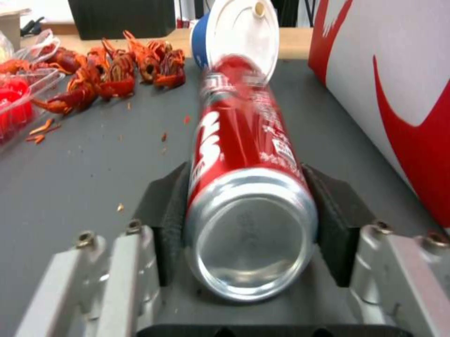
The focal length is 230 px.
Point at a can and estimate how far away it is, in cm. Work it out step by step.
Position in the image: (251, 228)
Edge pixels: (190, 173), (307, 186)
Span in pixels = sqrt((307 - 190)**2 + (186 - 173)**2) = 118 px
Actual span ~ 5.2 cm
Distance from the camera = focal length * actual span / span in pixels = 230 * 5.2 / 118 = 10.1 cm
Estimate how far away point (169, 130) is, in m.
0.223
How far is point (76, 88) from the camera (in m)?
0.264
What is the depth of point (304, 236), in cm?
9.6
